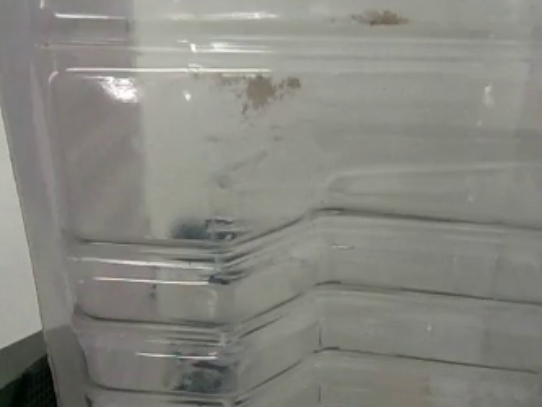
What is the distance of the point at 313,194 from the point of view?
0.928 feet

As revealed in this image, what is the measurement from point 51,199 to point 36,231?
0.027 metres

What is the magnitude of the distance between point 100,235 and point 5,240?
79mm

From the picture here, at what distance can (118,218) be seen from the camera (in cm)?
32.0

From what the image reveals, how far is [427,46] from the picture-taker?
10.18 inches

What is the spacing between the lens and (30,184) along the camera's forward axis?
1.170ft

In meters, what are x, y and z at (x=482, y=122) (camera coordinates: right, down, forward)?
(0.087, -0.033, 0.257)

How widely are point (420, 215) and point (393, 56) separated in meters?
0.068

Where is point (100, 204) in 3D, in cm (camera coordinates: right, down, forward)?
(-8.4, 0.0, 32.5)

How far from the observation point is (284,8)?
277 millimetres

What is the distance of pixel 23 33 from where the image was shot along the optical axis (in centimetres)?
34.3

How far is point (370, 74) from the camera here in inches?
10.50

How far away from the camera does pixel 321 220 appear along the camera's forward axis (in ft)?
0.927

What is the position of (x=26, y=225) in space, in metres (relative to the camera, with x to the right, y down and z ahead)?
(-0.134, 0.012, 0.364)

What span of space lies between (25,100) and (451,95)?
223 mm

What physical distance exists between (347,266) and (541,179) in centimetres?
8.9

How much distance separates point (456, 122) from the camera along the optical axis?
26.0cm

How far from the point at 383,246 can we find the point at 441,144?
0.050 metres
